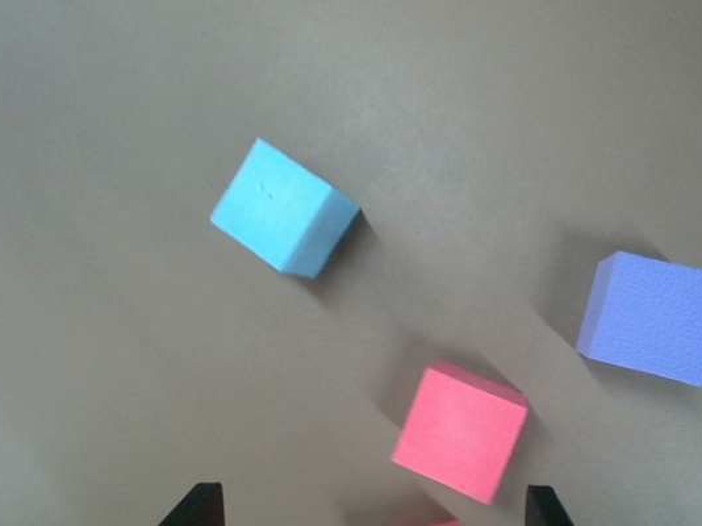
Prompt: Hey, how wide's the light blue block at [284, 208] in inches? Just the number.
Response: 3.2

Prompt: Which of the light blue block at [284, 208] and the purple block at [656, 318] is the camera farther from?
Response: light blue block

